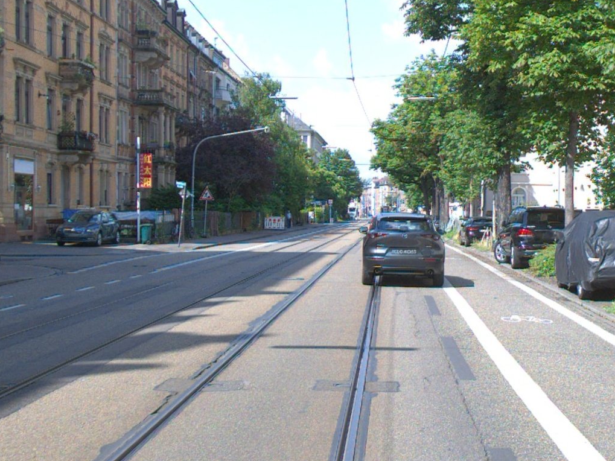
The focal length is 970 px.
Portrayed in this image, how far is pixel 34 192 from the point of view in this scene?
161 feet

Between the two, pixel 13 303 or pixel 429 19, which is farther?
pixel 429 19

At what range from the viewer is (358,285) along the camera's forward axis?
20.7m

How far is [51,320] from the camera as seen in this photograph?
47.3ft

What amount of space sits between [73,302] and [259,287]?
12.9 feet

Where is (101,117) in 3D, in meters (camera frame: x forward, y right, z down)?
(60.34, -12.36, -6.48)

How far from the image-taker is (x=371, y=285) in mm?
20650

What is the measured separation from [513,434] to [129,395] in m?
3.34

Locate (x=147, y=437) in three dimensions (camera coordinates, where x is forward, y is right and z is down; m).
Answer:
(6.86, -1.09, 1.35)

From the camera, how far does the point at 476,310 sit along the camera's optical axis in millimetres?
15666

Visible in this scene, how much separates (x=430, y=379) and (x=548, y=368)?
1.54 metres

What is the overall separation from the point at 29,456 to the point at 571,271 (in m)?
15.2

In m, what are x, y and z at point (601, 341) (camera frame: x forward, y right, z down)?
(12.29, 3.78, 1.37)

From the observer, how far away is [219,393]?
8.61 meters

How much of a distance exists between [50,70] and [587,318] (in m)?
41.5

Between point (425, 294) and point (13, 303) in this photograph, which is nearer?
point (13, 303)

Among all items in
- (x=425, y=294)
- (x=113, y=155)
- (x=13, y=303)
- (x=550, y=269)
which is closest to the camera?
(x=13, y=303)

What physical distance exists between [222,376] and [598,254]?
1067cm

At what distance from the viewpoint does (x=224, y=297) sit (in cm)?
1786

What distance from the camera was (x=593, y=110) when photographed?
1023 inches

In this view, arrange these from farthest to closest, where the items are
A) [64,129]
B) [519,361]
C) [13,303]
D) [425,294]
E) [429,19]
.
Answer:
[64,129] → [429,19] → [425,294] → [13,303] → [519,361]

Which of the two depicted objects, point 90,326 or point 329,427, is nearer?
point 329,427

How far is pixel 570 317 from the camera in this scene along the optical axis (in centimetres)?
1506
